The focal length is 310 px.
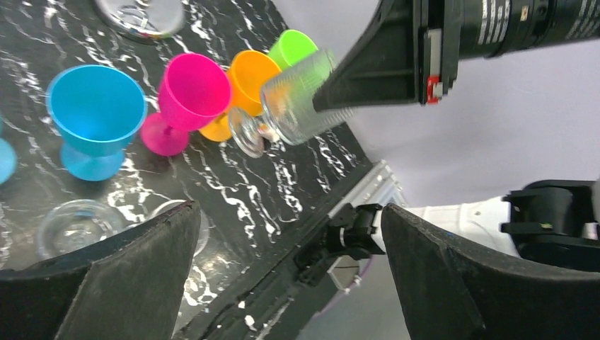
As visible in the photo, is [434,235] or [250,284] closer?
[434,235]

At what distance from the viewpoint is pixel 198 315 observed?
455 mm

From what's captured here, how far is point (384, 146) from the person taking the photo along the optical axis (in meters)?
0.776

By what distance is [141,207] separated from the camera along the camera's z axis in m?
0.447

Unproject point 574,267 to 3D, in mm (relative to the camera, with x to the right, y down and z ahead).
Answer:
(300, 101, 324)

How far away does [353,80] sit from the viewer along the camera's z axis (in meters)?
0.235

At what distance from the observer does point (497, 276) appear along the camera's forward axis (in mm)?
66

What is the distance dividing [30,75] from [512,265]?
0.553 m

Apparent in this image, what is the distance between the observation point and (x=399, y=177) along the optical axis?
0.799 m

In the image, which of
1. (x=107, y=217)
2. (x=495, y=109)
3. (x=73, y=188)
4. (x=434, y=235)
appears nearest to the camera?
(x=434, y=235)

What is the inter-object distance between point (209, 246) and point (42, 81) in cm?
32.9

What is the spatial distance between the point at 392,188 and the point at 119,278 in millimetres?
785

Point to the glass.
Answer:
(297, 99)

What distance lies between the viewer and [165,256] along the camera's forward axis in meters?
0.111

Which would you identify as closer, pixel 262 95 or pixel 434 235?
pixel 434 235

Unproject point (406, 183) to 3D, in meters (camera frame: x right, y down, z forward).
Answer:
(0.292, 0.028, 0.795)

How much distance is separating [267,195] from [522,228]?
39.1 centimetres

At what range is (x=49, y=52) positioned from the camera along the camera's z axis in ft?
1.406
